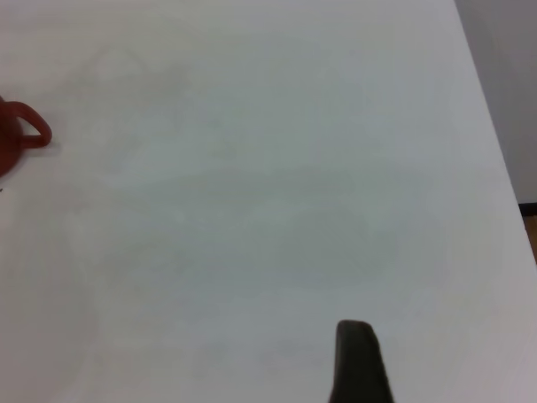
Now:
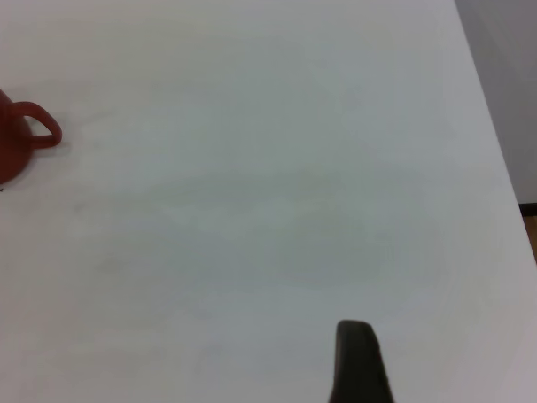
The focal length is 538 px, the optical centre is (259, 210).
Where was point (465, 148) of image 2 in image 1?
[464, 146]
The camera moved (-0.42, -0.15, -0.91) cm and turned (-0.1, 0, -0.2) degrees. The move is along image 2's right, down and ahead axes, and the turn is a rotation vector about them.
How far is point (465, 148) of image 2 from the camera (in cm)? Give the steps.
Match in image 1: (464, 146)
Lens distortion: small
Corrected for the turn = (464, 146) rotated by (0.1, 0, 0.2) degrees = (464, 146)
Shift in y = 146 - 148 = -2 px, too small to triangulate
Depth ~ 48.5 cm
